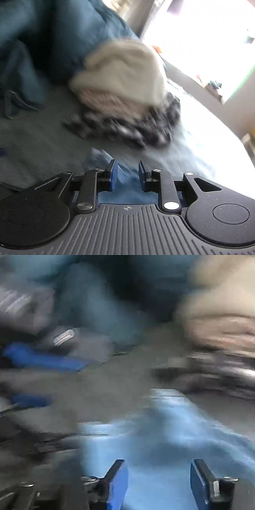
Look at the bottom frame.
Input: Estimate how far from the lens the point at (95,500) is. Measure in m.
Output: 0.083
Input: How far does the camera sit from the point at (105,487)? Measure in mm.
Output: 92
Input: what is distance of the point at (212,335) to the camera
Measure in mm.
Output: 379
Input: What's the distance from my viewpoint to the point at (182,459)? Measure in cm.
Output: 22.9
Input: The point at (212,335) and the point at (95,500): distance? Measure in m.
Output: 0.338
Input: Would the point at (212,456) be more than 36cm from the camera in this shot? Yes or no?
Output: No
